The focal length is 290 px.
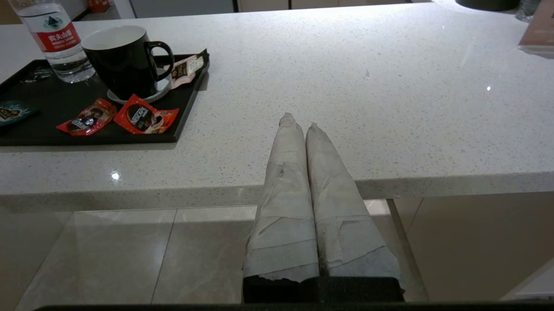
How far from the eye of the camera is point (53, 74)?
0.561m

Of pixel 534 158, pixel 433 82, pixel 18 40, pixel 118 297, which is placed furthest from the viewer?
pixel 118 297

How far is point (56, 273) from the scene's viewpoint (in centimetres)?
120.7

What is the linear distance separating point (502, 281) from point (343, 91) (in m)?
0.588

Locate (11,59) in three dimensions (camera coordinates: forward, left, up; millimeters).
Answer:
(631, 574, 207)

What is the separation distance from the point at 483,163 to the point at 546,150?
0.091 m

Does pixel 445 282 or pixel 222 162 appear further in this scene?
pixel 445 282

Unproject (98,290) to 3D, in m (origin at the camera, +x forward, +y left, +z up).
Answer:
(1.154, 0.709, -0.538)

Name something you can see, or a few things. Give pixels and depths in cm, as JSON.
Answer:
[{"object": "tray", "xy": [188, 107], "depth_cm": 44.5}, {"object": "bottle", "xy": [50, 35], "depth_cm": 47.1}, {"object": "teal sachet", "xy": [6, 112], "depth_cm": 45.9}]

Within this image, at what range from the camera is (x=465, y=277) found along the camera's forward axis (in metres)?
0.778

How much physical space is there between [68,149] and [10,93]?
9.46 inches

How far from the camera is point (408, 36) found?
23.20 inches

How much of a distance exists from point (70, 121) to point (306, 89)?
1.174ft

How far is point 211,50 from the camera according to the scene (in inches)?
23.03

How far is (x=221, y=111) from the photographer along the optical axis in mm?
447

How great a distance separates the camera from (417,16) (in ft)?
2.135

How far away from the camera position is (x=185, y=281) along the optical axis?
3.811 feet

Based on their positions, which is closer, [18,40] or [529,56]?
[529,56]
